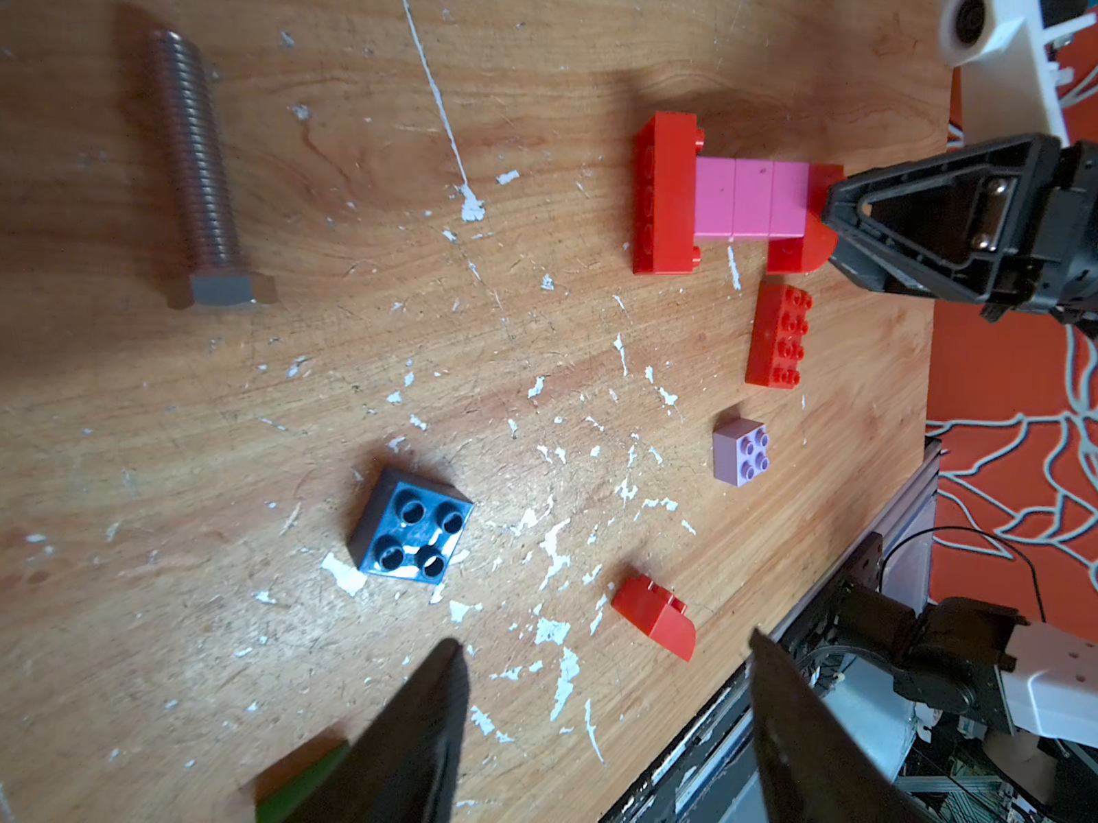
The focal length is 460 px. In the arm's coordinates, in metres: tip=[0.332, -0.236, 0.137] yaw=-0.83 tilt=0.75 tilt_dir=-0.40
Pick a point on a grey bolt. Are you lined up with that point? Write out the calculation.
Grey bolt: at (197, 163)
Spot straight below the gripper: (428, 509)
Gap right in the image ~ -0.052 m
Gap up in the image ~ 0.103 m
Image right, in the arm's axes = (cos(yaw), sin(yaw)) = (cos(-0.83), sin(-0.83)) = (0.675, -0.738)
Image up, in the arm's axes = (-sin(yaw), cos(yaw)) = (0.738, 0.675)
Move = gap right * image right + gap up * image up = -0.052 * (0.675, -0.738) + 0.103 * (0.738, 0.675) = (0.041, 0.108) m
Target = tip + move = (0.332, -0.236) + (0.041, 0.108) = (0.373, -0.128) m
Length of the move = sqrt(0.041**2 + 0.108**2) = 0.116 m
Lined up (within 0.02 m)? 0.116 >= 0.02, so no
